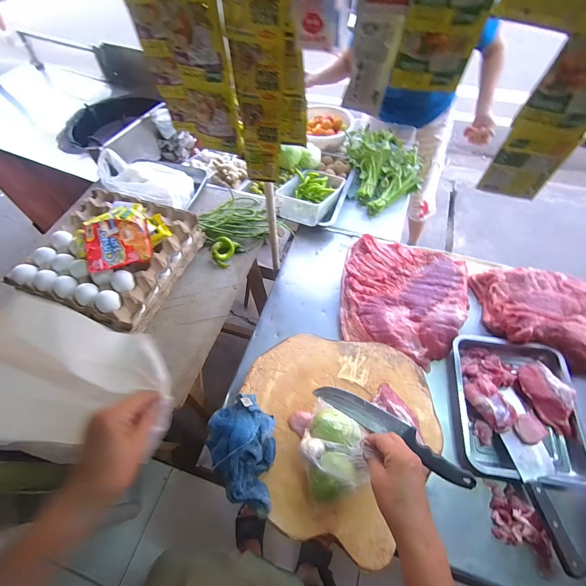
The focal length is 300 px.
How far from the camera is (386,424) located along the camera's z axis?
59.3cm

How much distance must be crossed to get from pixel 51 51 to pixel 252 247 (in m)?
1.637

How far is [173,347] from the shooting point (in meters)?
0.654

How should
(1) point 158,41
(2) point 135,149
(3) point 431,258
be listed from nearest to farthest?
1. (1) point 158,41
2. (3) point 431,258
3. (2) point 135,149

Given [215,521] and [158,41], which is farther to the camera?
[215,521]

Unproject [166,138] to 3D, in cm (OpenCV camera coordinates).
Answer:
(-42.2, -51.6, 99.2)

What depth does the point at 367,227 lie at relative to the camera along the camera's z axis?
1.026 metres

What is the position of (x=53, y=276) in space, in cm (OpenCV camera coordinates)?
(-46.7, -3.3, 57.8)

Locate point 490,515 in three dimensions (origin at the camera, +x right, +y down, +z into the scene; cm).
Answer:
(40.1, 45.2, 60.2)

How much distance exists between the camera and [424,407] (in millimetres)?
623

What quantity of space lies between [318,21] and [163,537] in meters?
1.569

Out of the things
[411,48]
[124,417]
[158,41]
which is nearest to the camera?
[124,417]

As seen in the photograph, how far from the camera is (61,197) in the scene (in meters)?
1.268

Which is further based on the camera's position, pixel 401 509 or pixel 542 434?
pixel 542 434

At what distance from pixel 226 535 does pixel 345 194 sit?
1.417 m

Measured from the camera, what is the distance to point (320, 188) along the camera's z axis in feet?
3.298

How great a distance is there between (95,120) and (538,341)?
1744 millimetres

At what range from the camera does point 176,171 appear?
852 millimetres

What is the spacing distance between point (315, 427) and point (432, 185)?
1.411 m

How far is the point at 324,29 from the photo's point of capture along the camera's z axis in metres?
0.376

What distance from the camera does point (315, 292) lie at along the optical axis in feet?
2.872

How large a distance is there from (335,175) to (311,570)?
4.605 ft

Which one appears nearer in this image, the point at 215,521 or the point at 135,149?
the point at 135,149
